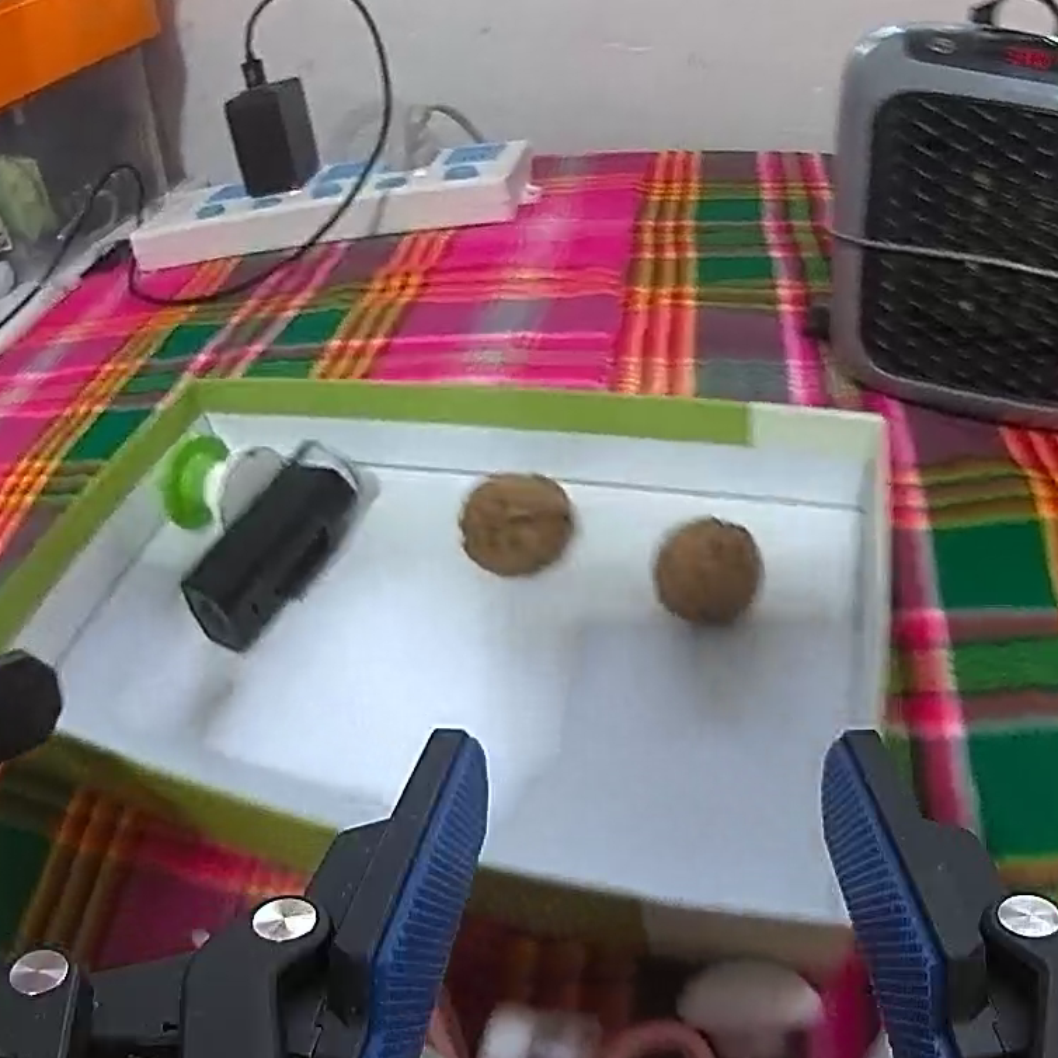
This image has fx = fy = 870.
What's the actual width across the small walnut at 515,521? Reply in plain English.

0.031m, roughly.

Distance of the small walnut at 515,521 relative to the white power strip at 477,185? Reply in plain English.

0.279m

Which is at a greater distance from the camera, the white power strip at 477,185 or the small walnut at 515,521? Reply in plain English.

Farther: the white power strip

